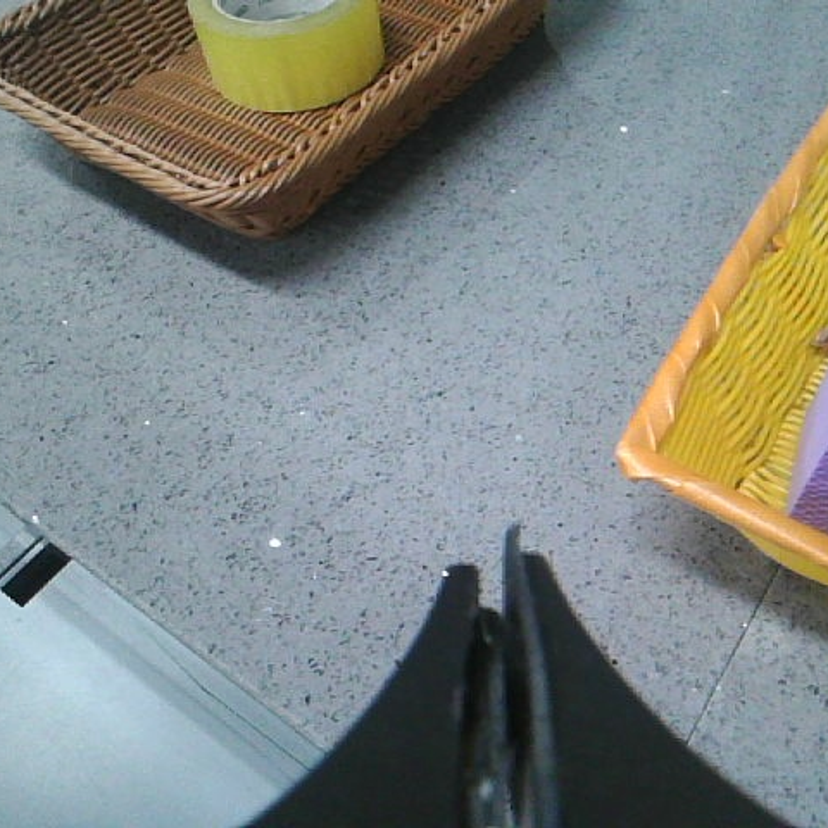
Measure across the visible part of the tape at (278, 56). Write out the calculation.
Actual size ≈ 10.4 cm
Edges: (206, 56), (383, 56)
Apparent size = 383 - 206 = 177 px
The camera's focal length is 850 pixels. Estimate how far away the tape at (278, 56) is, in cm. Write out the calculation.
Depth = focal length * actual size / apparent size = 850 * 10.4 / 177 = 49.9 cm
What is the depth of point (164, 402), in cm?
40.2
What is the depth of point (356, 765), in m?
0.069
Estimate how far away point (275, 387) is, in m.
0.404
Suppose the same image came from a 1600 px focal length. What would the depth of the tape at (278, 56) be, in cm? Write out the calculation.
Depth = focal length * actual size / apparent size = 1600 * 10.4 / 177 = 94.0 cm
